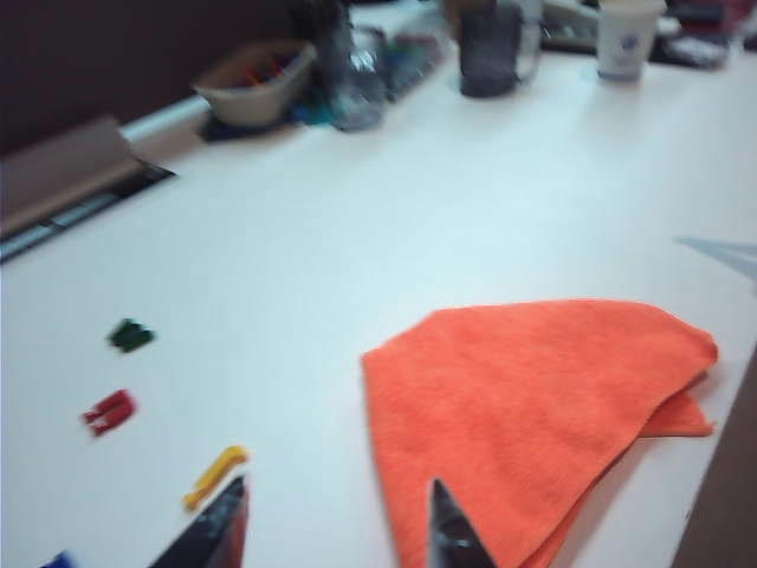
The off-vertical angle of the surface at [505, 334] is 87 degrees.
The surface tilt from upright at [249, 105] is 20 degrees.
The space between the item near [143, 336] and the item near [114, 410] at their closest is 0.04 m.
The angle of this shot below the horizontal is 40 degrees.
